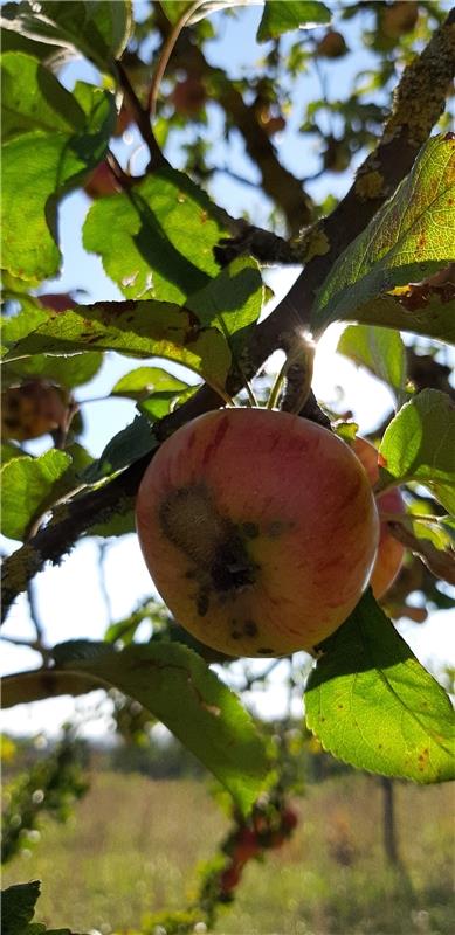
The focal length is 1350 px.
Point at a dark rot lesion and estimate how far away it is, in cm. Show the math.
Pixel: (207, 544)
Endpoints: (177, 487), (235, 594)
Size in pixels = √((235 - 177)² + (594 - 487)²) = 122 px
Actual size ≈ 3.0 cm
Depth = focal length × actual size / size in pixels = 1350 × 3.0 / 122 = 33.2 cm
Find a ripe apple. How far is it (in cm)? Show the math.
Pixel: (257, 530)
Endpoints: (204, 415), (311, 649)
Size in pixels = √((311 - 204)² + (649 - 415)²) = 257 px
Actual size ≈ 6.4 cm
Depth = focal length × actual size / size in pixels = 1350 × 6.4 / 257 = 33.6 cm
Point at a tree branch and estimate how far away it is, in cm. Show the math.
Pixel: (247, 126)
Endpoints: (158, 7), (308, 222)
Size in pixels = √((308 - 158)² + (222 - 7)²) = 262 px
Actual size ≈ 15.5 cm
Depth = focal length × actual size / size in pixels = 1350 × 15.5 / 262 = 79.9 cm
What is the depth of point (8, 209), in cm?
42.8
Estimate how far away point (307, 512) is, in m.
0.329
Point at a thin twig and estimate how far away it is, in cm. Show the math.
Pixel: (142, 120)
Endpoints: (118, 62), (159, 166)
Size in pixels = √((159 - 118)² + (166 - 62)²) = 112 px
Actual size ≈ 3.6 cm
Depth = focal length × actual size / size in pixels = 1350 × 3.6 / 112 = 43.4 cm
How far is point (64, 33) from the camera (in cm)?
43.5
